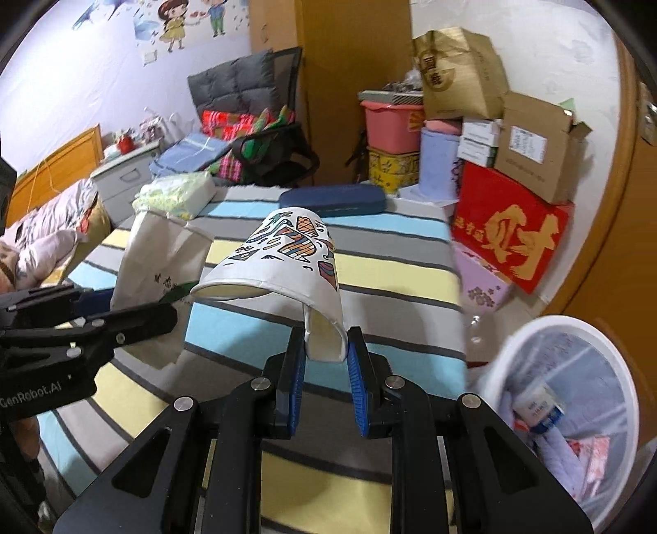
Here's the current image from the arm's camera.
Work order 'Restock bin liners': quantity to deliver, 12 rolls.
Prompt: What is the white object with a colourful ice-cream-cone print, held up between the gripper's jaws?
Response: A paper cup

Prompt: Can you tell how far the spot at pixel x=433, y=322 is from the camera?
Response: ~19.6 cm.

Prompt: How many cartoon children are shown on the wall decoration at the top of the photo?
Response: There are two cartoon children.

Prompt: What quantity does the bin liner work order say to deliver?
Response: The work order says to deliver 12 rolls.

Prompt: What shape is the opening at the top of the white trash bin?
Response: Round

